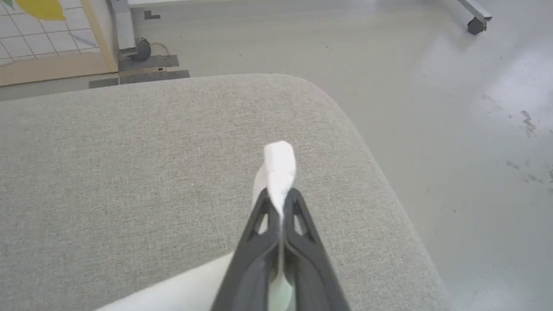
**Question:** Say how far the glossy grey floor located at (488,133) is from the caster located at (475,25). (Unit: inches)
**Answer:** ~19.1 inches

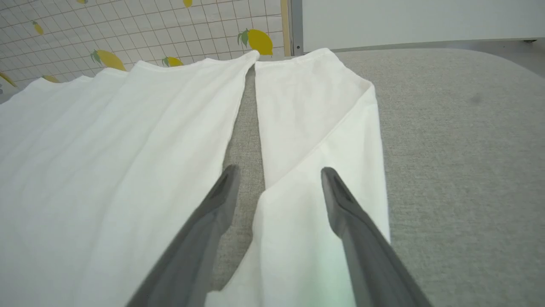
**Question:** Say how far the white garment located at (107,149) is from the point at (183,204). (Unit: inches)
**Answer:** ~4.0 inches

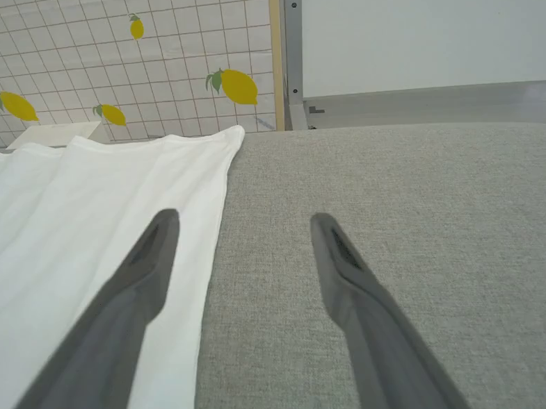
**Question:** Say how far the point at (373,53) is from the lemon-patterned tiled wall located at (64,30). (Unit: inches)
**Answer:** ~29.6 inches

